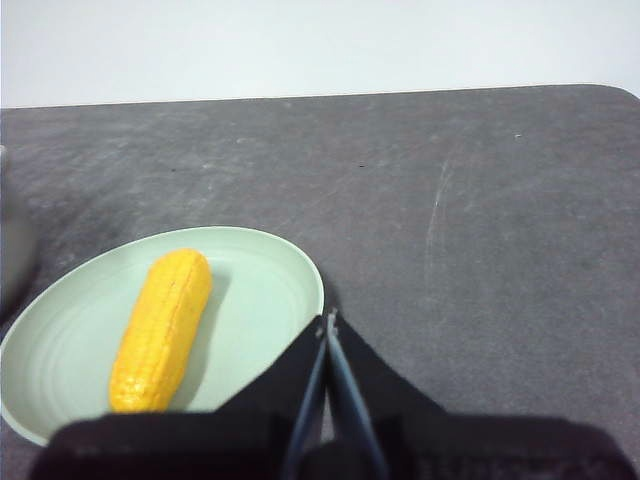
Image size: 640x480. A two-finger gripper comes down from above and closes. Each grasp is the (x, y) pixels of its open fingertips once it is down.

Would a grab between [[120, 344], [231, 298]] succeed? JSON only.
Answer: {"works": true}

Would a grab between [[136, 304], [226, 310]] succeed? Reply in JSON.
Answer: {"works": true}

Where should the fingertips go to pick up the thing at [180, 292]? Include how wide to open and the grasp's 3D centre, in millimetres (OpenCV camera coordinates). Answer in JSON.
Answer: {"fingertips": [[121, 322], [223, 360]], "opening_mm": 86, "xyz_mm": [-101, 65, 289]}

